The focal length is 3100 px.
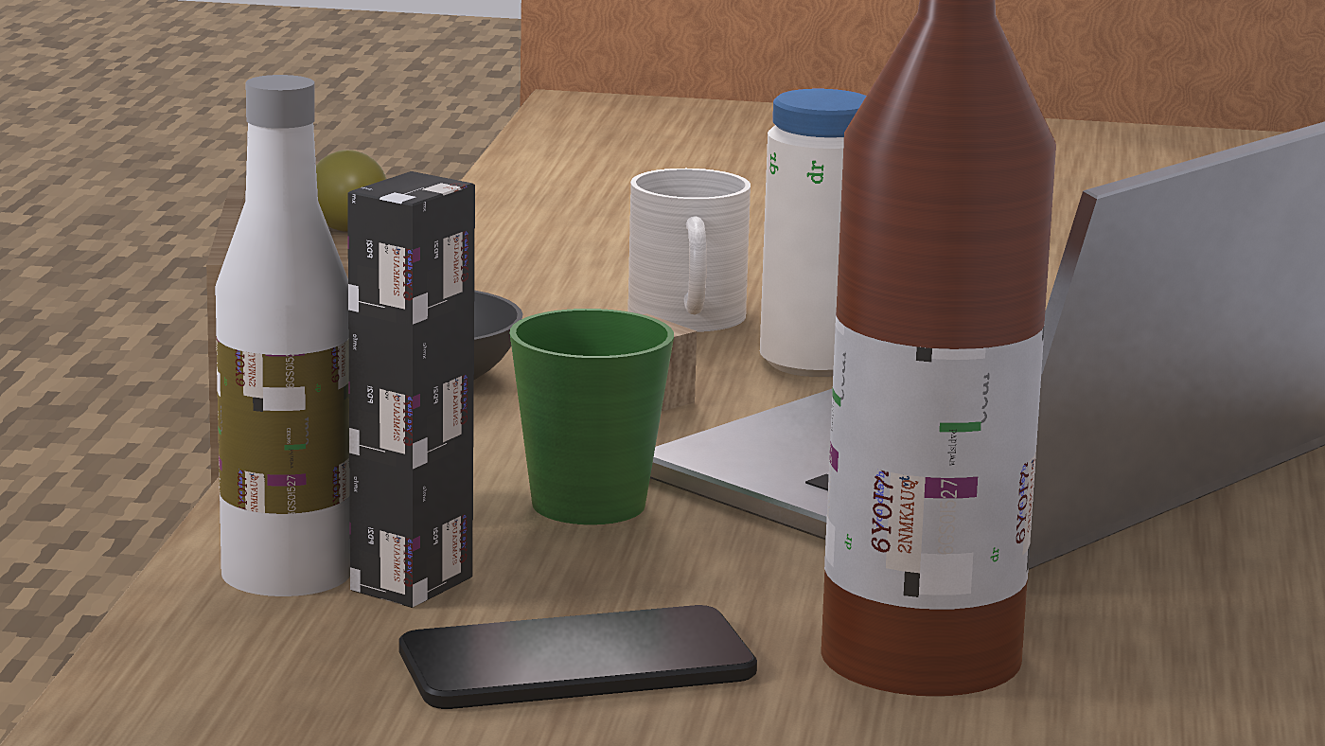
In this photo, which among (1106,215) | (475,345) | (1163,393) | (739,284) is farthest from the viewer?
(739,284)

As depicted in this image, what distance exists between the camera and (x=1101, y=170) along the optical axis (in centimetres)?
218.4

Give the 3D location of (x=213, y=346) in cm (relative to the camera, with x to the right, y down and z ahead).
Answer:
(-37.2, -2.2, 257.2)

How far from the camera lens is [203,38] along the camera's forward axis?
19.364ft

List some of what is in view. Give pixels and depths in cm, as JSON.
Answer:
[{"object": "cup", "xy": [590, 409], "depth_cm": 147.4}, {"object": "jar", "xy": [803, 228], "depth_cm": 169.6}]

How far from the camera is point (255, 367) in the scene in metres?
1.373

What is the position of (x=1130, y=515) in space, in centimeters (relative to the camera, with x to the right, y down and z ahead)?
(22.8, 6.9, 150.9)

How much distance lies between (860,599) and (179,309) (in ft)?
9.948

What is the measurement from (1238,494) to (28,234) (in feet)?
10.735

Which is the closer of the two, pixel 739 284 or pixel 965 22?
pixel 965 22

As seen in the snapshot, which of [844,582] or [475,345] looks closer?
[844,582]

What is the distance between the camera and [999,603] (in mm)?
1317

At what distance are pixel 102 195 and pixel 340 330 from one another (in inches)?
137.97

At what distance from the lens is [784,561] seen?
1461mm

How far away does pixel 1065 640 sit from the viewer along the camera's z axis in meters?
1.380

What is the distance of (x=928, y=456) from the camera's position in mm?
1285

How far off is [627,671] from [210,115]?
411.6cm

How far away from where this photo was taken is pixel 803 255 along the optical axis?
1.701 metres
